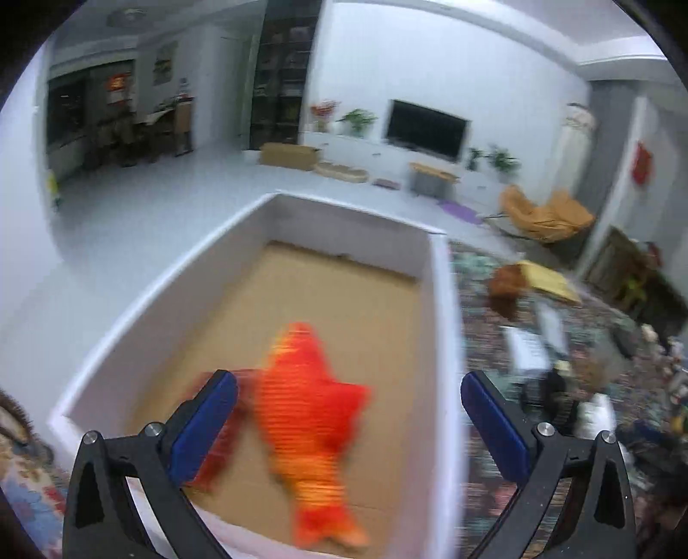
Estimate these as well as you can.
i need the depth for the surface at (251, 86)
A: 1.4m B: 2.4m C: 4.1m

B

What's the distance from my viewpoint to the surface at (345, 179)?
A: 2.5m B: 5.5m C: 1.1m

A

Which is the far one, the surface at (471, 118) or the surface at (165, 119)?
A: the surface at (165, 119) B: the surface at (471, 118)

A

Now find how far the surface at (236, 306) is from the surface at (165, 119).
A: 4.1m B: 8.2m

A

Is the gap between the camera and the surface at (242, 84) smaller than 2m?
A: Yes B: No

B

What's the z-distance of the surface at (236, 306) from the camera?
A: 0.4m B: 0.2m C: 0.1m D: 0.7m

A

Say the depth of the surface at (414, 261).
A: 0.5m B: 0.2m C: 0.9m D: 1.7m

A

